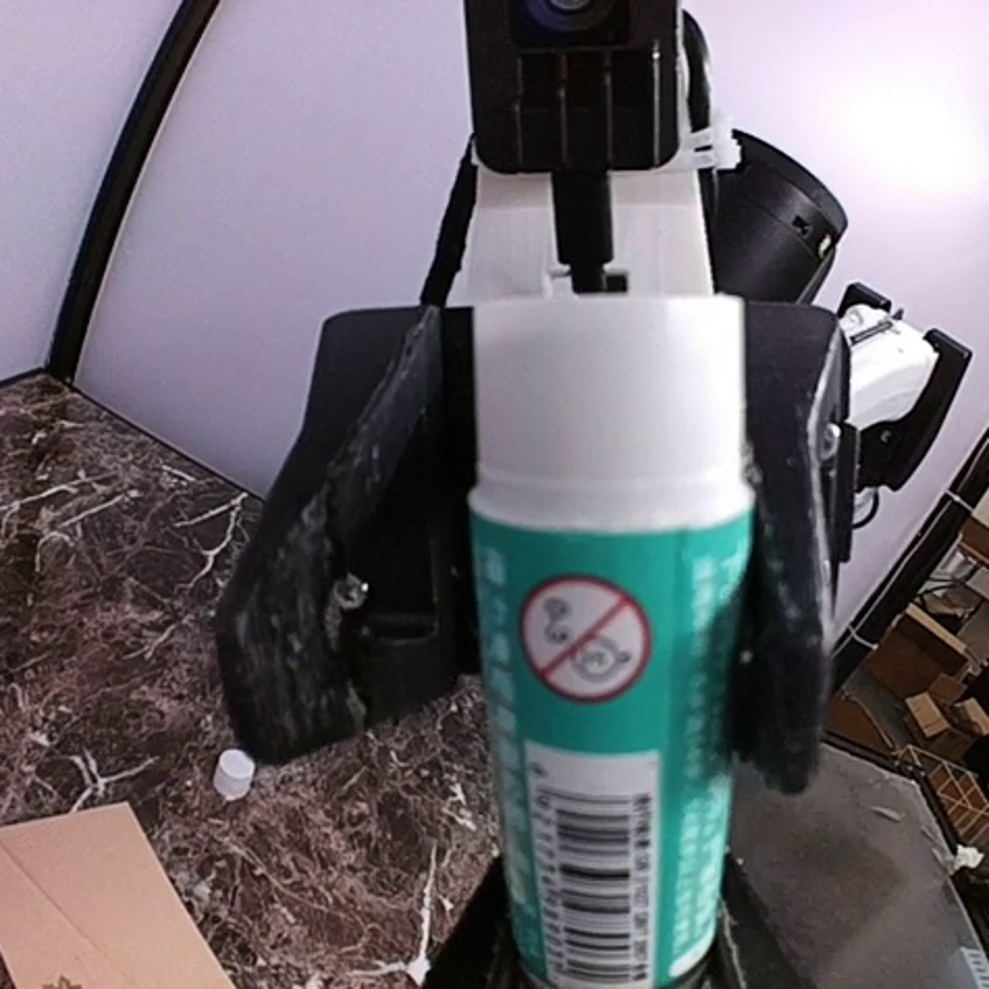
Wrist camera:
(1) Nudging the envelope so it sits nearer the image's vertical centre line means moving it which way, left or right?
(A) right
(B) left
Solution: (A)
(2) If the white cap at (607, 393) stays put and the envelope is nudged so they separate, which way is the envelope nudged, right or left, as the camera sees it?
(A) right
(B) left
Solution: (B)
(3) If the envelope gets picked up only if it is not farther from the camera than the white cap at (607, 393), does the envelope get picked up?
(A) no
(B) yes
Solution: (A)
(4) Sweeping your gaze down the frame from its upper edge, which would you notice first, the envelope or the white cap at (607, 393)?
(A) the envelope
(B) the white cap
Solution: (B)
